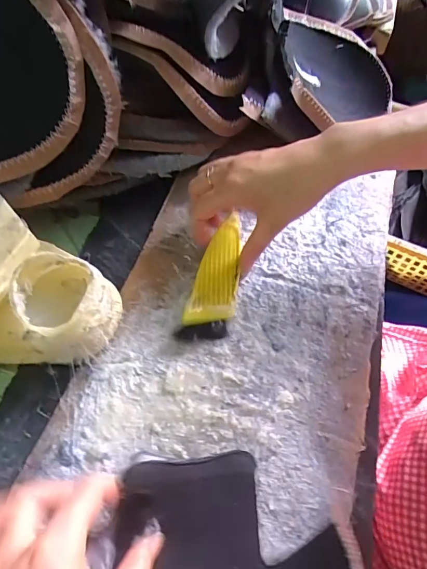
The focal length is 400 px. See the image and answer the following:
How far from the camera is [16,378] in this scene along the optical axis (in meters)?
0.327

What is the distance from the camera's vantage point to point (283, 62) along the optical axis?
1.366ft

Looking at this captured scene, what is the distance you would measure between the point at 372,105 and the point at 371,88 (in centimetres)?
2.1

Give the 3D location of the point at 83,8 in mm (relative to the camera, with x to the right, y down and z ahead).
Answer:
(-102, -217, 313)

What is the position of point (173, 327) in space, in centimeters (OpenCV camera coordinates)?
(-3.5, 3.7, 34.3)

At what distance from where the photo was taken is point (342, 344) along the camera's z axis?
349 mm

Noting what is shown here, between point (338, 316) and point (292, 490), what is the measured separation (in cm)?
15.1

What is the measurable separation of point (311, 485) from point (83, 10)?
40.0cm

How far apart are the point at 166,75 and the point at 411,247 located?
458 millimetres

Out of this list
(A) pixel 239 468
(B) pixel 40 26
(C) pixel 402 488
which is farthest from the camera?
(C) pixel 402 488

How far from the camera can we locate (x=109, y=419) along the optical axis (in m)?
0.307

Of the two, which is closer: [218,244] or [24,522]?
[24,522]

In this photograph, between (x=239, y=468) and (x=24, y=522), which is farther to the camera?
(x=239, y=468)

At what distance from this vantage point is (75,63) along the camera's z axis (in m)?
0.318

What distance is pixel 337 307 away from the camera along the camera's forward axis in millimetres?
366

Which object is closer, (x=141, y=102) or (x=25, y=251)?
(x=25, y=251)

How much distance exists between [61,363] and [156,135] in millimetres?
246

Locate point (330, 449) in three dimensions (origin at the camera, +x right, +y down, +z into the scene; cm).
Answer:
(8.9, 12.6, 30.4)

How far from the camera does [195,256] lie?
39.4cm

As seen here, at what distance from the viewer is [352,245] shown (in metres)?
0.404

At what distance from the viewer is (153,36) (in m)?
0.349

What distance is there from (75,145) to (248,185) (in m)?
0.158

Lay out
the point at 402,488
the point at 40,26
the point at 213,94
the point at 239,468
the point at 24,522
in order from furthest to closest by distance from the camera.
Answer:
the point at 213,94 > the point at 402,488 > the point at 40,26 > the point at 239,468 > the point at 24,522
